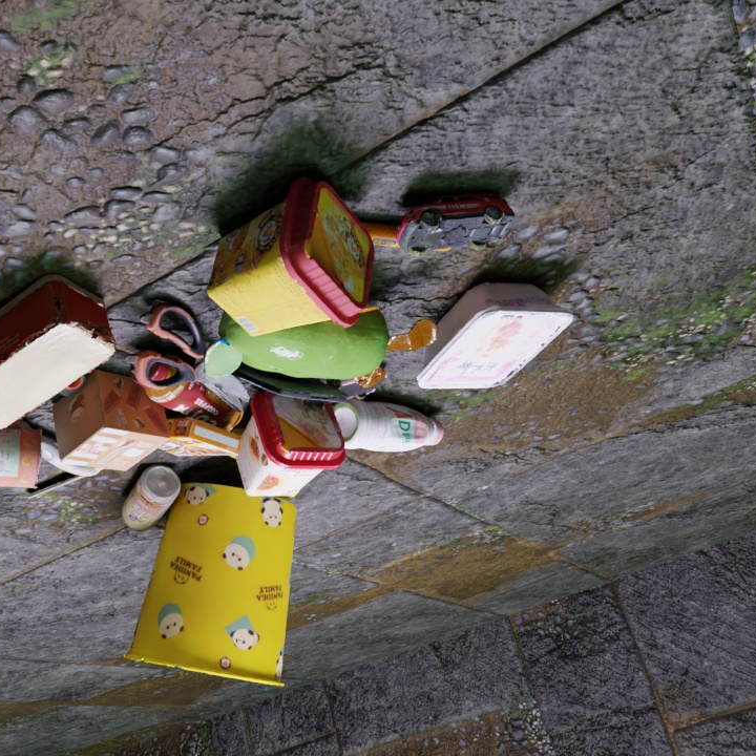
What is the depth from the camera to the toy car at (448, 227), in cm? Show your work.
Opposite edges: (397, 227), (514, 217)
Actual span parallel to the image plane ≈ 11.5 cm
Span in the image = √((514 − 397)² + (227 − 217)²) = 117 px
Focal length ≈ 960 px
Depth = focal length × actual span ÷ span in the image = 960 × 11.5 ÷ 117 = 94.4 cm
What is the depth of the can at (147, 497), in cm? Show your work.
Opposite edges: (170, 467), (130, 528)
Actual span parallel to the image plane ≈ 10.4 cm
Span in the image = √((170 − 130)² + (528 − 467)²) = 73 px
Depth = focal length × actual span ÷ span in the image = 960 × 10.4 ÷ 73 = 136.8 cm
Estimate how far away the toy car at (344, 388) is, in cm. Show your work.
Opposite edges: (291, 388), (384, 377)
Actual span parallel to the image plane ≈ 11.9 cm
Span in the image = √((384 − 291)² + (388 − 377)²) = 94 px
Depth = focal length × actual span ÷ span in the image = 960 × 11.9 ÷ 94 = 121.5 cm
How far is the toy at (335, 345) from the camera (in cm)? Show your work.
Opposite edges: (209, 349), (436, 339)
Actual span parallel to the image plane ≈ 24.6 cm
Span in the image = √((436 − 209)² + (349 − 339)²) = 227 px
Depth = focal length × actual span ÷ span in the image = 960 × 24.6 ÷ 227 = 104.0 cm
